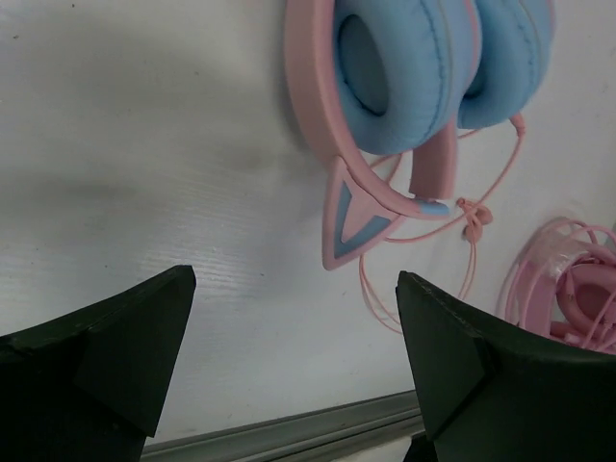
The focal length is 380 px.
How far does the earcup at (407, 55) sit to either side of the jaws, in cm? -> 4.3 cm right
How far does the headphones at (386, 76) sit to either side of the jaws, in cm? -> 3.8 cm right
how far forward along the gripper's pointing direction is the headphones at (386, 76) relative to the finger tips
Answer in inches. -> 2.6 in
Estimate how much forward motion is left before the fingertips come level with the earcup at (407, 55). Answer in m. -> 0.060 m
